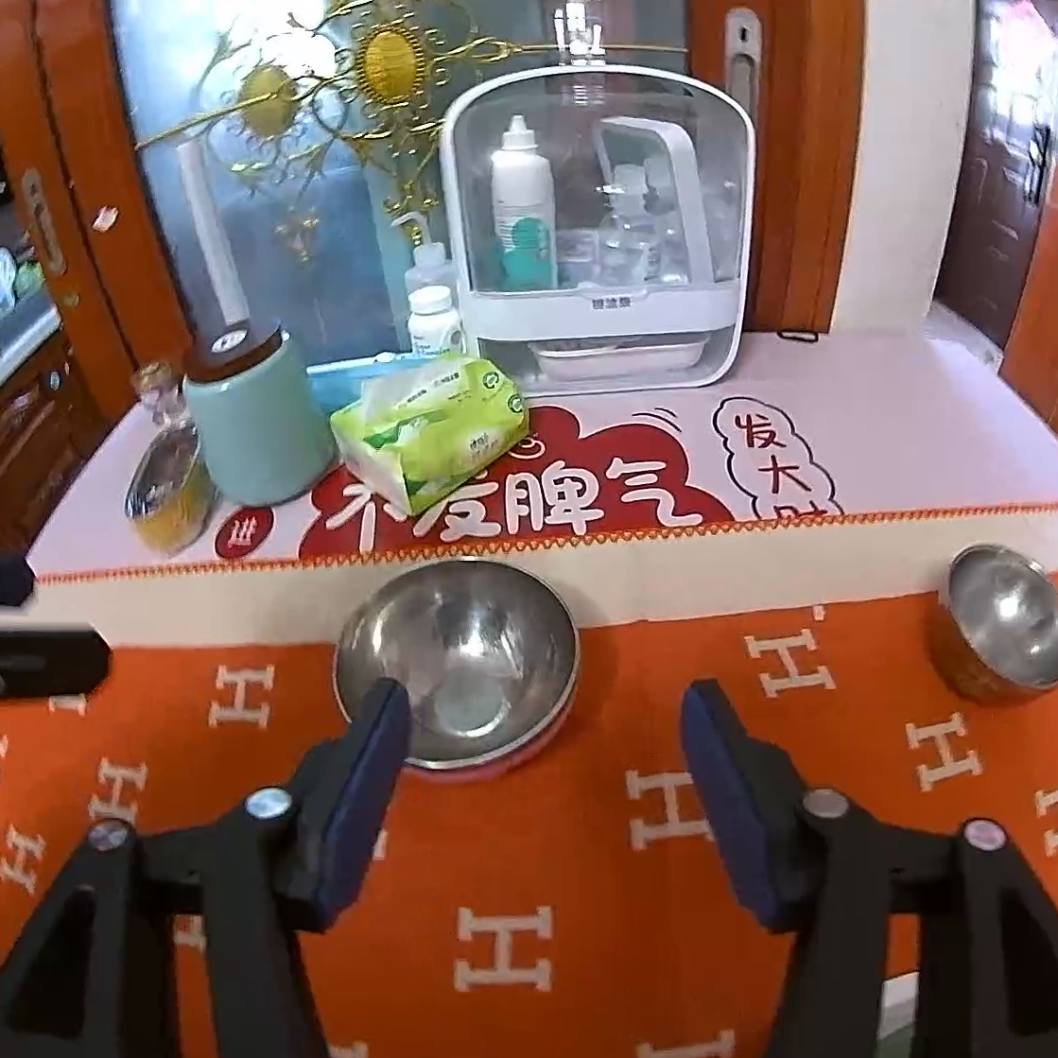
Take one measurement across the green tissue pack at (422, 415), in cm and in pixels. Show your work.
Actual size ≈ 10.0 cm
Opposite edges: (392, 374), (469, 477)
Apparent size = √((469 − 392)² + (477 − 374)²) = 129 px
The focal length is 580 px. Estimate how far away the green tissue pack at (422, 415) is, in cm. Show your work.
Distance from the camera = focal length × actual size / apparent size = 580 × 10.0 / 129 = 45.0 cm
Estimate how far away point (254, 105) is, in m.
0.42
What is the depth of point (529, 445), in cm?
49.0
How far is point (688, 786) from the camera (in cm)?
28.2
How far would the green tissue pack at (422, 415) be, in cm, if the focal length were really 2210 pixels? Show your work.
Distance from the camera = focal length × actual size / apparent size = 2210 × 10.0 / 129 = 171.3 cm
